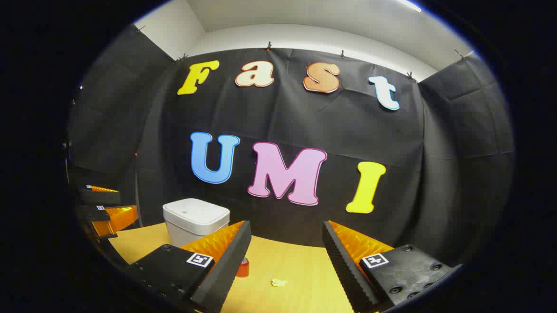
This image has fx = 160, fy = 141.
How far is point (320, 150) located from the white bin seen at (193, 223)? About 60.1 centimetres
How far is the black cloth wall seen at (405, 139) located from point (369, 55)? About 82.0 centimetres
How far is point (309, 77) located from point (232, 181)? About 77.2 centimetres
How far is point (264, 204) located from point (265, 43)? About 126.6 centimetres
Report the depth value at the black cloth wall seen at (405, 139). About 62.7 centimetres
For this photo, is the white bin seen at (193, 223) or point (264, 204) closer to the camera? The white bin seen at (193, 223)
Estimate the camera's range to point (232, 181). About 74.6 centimetres
